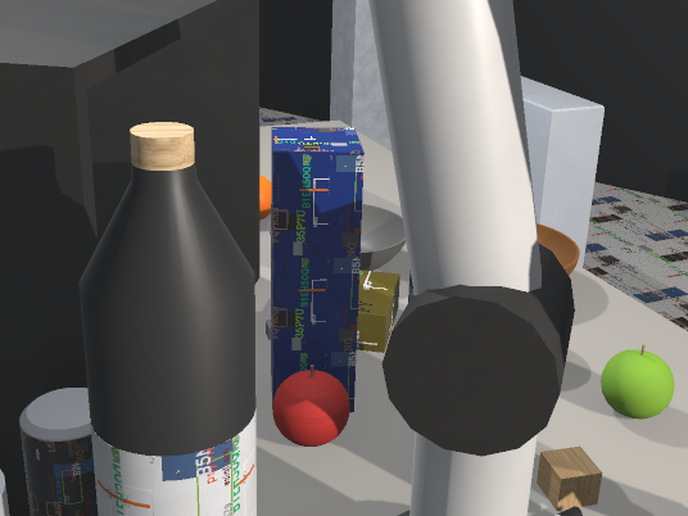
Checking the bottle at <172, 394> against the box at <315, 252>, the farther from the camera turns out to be the box.
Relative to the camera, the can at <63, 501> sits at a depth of fifty-three centimetres.
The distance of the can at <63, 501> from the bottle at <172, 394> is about thirteen centimetres.
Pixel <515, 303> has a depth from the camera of forty-six centimetres.
